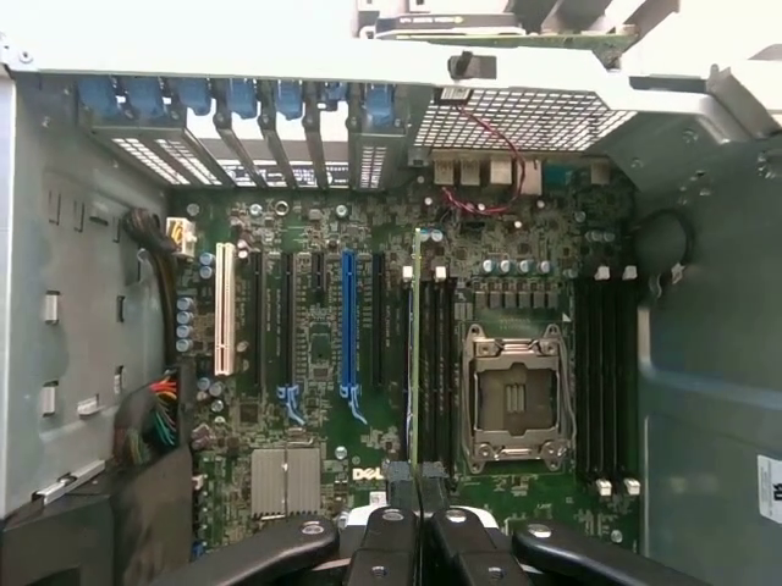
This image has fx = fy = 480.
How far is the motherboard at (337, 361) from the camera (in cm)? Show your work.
True span ≈ 26.1 cm
Opposite edges: (197, 364), (577, 356)
Span in the image = √((577 - 197)² + (364 - 356)²) = 380 px
Depth = focal length × true span / span in the image = 480 × 26.1 / 380 = 33.0 cm
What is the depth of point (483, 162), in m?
0.322
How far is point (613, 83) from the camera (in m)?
0.207
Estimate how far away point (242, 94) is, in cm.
20.7
